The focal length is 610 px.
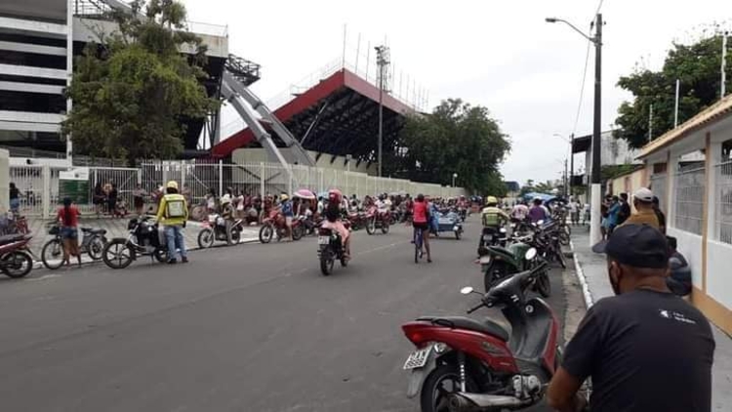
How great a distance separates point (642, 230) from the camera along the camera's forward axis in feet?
7.63

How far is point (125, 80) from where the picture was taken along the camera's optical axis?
28.7 metres

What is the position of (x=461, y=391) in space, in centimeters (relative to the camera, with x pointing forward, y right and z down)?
(430, 67, 130)

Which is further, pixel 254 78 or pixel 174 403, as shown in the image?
pixel 254 78

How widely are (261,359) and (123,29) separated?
1124 inches

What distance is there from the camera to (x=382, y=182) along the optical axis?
4594 centimetres

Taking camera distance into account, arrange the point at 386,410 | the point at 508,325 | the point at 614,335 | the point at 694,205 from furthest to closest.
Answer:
the point at 694,205 → the point at 508,325 → the point at 386,410 → the point at 614,335

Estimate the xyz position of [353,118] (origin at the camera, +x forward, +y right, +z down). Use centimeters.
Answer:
(6369, -127, -908)

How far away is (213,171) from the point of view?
28125 mm

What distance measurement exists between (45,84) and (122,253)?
4327 centimetres

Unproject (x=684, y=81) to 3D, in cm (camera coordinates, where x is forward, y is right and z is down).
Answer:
(2711, 1409, -550)

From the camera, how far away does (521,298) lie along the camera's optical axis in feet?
16.5

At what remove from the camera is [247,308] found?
8.66 metres

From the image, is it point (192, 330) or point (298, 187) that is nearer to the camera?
point (192, 330)

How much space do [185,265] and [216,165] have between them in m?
15.0

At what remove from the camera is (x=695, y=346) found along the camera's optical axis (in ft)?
7.10

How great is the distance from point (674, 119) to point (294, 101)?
3267cm

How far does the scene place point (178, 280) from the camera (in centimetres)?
1130

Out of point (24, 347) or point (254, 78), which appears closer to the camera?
point (24, 347)

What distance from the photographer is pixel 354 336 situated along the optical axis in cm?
715

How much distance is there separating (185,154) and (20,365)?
4811 centimetres

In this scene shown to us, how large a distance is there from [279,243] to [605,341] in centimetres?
1778

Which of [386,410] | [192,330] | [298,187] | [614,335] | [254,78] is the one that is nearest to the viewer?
[614,335]
